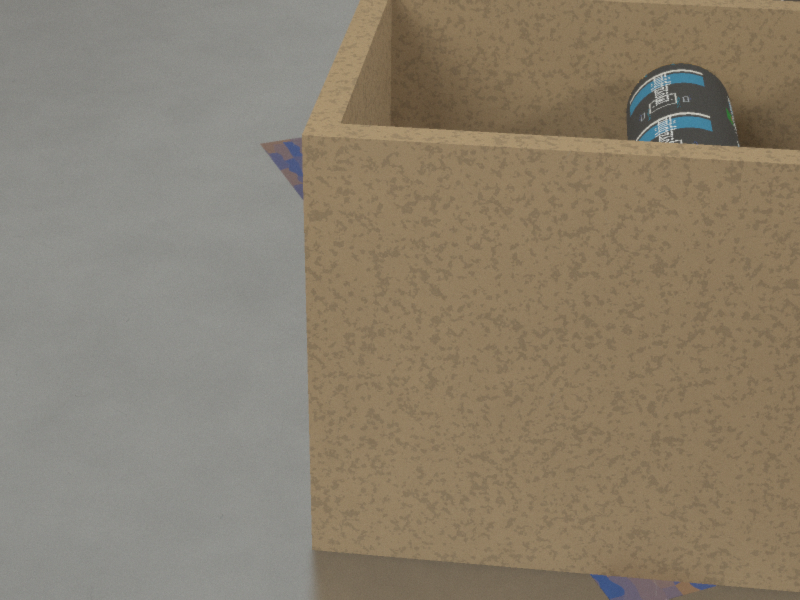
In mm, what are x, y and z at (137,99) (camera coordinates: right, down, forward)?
(-210, -161, 1225)

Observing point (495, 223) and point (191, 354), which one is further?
point (191, 354)

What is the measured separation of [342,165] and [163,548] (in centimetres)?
22.6

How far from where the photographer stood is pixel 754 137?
2.649 feet

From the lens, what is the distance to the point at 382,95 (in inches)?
30.85

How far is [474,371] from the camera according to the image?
2.234 feet

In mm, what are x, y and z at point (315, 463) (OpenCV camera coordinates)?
(-40, 77, 717)

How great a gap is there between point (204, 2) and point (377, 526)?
2.666 ft

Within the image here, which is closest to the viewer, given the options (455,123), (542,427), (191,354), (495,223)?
(495,223)

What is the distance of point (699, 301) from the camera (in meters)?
0.649

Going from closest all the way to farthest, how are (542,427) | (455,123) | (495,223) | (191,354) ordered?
(495,223) < (542,427) < (455,123) < (191,354)

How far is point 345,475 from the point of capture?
0.719m

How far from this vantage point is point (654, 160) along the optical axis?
0.620 m

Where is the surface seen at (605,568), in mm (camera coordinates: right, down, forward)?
(98, 128, 728)

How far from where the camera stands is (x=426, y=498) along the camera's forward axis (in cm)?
72.0

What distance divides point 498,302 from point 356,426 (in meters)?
0.095

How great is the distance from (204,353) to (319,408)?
8.35 inches

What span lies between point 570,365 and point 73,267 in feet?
1.398

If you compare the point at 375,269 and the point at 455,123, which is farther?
the point at 455,123

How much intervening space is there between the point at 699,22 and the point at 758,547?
0.874 feet

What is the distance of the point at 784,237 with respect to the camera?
24.79 inches

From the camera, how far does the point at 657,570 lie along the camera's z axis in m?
0.724
